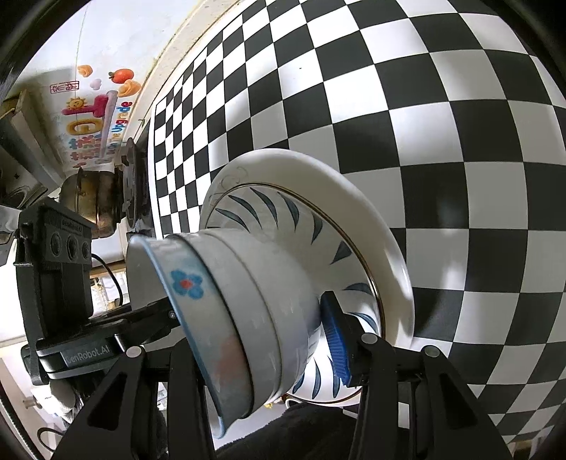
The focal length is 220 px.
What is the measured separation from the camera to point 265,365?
0.075 meters

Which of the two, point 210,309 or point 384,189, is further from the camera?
point 384,189

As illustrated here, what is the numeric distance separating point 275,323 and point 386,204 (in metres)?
0.095

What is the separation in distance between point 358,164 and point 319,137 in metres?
0.037

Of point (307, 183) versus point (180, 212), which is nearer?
point (307, 183)

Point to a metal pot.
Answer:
[88, 202]

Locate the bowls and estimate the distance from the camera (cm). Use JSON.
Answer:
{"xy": [248, 301], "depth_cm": 7.9}

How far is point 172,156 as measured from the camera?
0.332 meters

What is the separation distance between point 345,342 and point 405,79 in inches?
5.86

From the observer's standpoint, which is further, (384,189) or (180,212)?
(180,212)

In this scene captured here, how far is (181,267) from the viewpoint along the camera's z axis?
0.073 meters

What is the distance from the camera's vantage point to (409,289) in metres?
0.080

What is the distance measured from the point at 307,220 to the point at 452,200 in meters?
0.087

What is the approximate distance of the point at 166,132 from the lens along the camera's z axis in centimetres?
34.4

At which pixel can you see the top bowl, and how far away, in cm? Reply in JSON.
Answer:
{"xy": [188, 283], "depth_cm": 7.0}

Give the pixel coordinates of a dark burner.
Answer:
[133, 184]

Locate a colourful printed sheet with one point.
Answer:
(92, 120)

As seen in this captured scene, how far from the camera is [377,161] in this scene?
0.392ft

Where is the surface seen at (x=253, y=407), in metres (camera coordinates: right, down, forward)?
(-0.012, 0.071, 0.073)

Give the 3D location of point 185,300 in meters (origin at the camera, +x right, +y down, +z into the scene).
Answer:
(-0.031, 0.019, 0.065)

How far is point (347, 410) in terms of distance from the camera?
6.62 inches

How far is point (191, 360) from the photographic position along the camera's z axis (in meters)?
0.064
